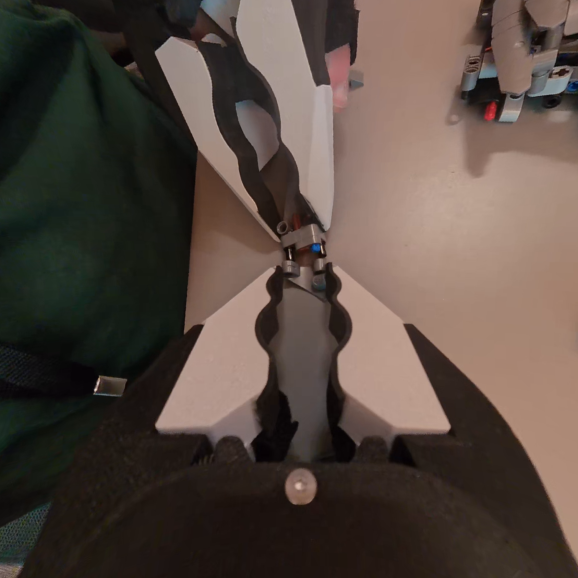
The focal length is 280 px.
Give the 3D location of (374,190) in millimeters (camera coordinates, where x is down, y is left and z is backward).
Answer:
(-57, -51, -159)

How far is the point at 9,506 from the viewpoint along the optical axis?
5.73 inches

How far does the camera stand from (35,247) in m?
0.124

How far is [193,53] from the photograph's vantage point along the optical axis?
124 millimetres

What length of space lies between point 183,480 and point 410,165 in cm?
17.3

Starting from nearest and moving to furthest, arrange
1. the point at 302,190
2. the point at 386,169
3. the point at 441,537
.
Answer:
the point at 441,537 → the point at 302,190 → the point at 386,169

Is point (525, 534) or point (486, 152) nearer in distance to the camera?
point (525, 534)

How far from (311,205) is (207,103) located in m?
0.066

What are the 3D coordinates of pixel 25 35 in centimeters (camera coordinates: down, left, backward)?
(-11.4, 11.8, -13.5)

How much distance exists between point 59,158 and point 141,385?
0.125 meters

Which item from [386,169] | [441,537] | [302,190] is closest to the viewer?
[441,537]

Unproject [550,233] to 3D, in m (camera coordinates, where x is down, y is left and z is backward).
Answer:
(-0.026, -0.125, -0.125)

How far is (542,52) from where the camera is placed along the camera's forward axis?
0.369 ft

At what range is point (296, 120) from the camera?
4.76 inches

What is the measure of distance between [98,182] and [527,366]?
0.222 m

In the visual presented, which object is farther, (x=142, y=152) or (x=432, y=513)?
(x=142, y=152)

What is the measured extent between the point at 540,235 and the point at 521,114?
6.9 cm

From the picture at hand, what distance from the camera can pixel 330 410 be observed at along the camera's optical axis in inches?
5.32

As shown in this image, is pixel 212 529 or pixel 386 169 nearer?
pixel 212 529

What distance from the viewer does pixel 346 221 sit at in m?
0.160

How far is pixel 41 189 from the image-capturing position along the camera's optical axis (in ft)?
0.423

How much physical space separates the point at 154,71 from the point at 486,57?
16.5cm

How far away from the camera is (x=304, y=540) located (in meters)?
0.042
